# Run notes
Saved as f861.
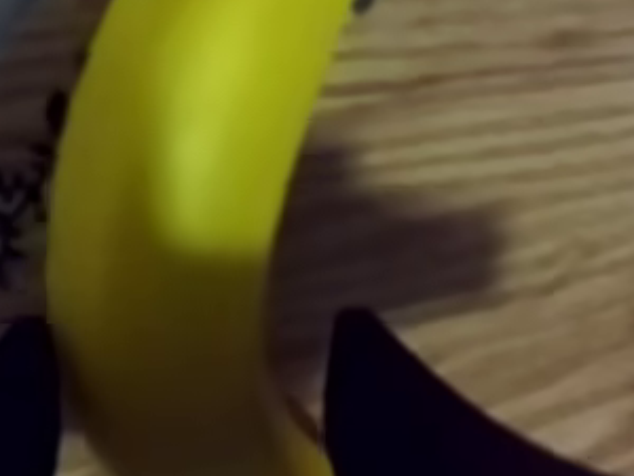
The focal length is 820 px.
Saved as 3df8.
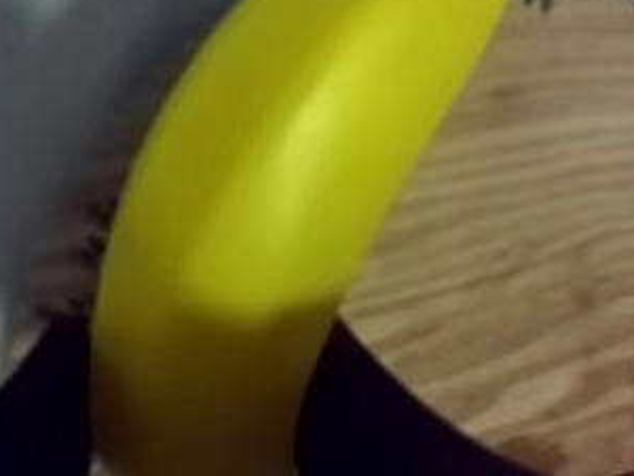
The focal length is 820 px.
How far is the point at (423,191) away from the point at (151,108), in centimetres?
8 centimeters

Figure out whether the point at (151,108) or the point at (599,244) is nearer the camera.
The point at (151,108)

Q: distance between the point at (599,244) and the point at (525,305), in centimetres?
3 centimeters

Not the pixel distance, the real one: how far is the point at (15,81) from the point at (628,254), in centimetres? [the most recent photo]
19 centimeters

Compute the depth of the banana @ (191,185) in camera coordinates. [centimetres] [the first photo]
11 centimeters

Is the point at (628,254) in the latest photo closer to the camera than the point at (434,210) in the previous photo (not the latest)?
No

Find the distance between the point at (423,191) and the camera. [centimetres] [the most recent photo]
23 centimeters

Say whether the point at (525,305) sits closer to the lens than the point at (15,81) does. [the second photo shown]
No

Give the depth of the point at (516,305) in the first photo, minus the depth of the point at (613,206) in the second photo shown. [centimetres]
-7 centimeters

